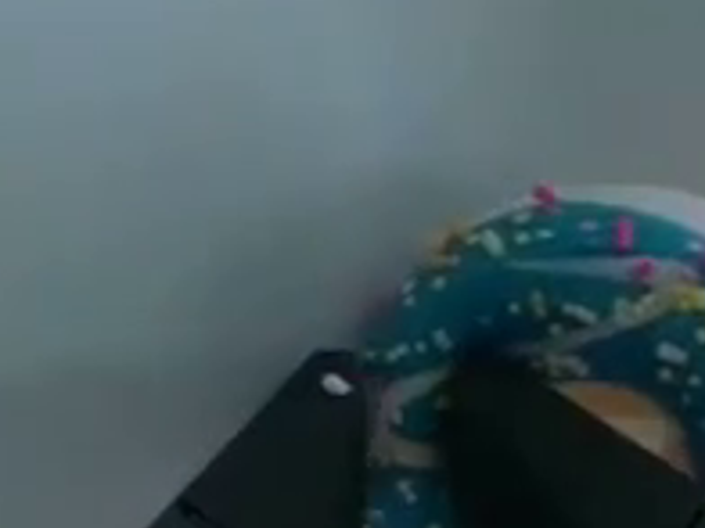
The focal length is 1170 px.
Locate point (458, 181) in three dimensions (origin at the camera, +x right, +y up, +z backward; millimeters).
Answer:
(9, 8, -106)

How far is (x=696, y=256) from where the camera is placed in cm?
9.1

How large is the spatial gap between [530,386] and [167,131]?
3.6cm

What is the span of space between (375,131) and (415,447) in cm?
2.7

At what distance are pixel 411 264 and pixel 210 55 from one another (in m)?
0.03

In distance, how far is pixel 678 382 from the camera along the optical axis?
9.3 centimetres

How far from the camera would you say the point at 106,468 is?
0.10 meters

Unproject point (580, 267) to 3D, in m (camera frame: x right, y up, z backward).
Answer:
(0.018, 0.000, -0.093)

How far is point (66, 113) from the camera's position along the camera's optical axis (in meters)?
0.09

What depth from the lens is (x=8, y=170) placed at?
0.302 ft

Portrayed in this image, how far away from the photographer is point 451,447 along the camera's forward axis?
10.1 centimetres

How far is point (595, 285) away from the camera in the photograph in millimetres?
93

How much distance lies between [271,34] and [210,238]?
18mm

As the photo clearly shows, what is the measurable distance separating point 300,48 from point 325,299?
2.2 cm

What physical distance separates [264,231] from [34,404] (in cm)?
2.4

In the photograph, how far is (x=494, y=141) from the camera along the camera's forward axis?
10.6 centimetres

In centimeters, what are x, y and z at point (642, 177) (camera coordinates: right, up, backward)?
(2.7, 0.8, -10.9)

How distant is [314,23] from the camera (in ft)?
0.32
